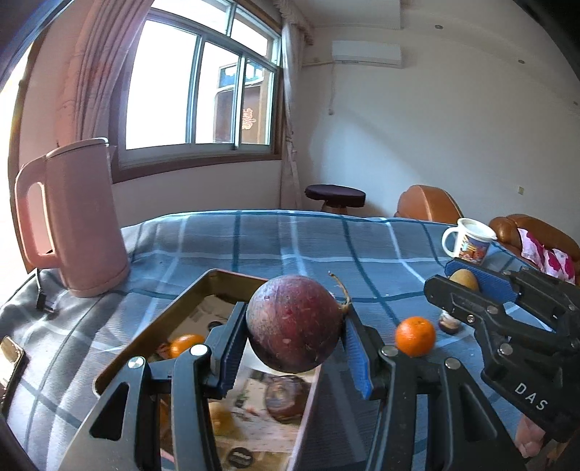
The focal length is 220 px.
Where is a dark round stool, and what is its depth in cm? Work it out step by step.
Pixel: (337, 198)
Edge pixels: (305, 194), (364, 204)
Span in the image = √((364 - 305)² + (204 - 194)²) = 60 px
True span ≈ 58.6 cm
Depth = focal length × true span / span in the image = 220 × 58.6 / 60 = 214.9 cm
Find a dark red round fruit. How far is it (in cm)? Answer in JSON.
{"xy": [293, 316], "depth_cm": 9.2}
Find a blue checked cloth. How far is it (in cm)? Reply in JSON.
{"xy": [383, 260], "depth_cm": 39.5}
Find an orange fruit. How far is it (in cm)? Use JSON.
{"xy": [415, 332], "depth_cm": 19.2}
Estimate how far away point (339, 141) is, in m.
2.315
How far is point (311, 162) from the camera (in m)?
2.536
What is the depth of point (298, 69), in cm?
190.2
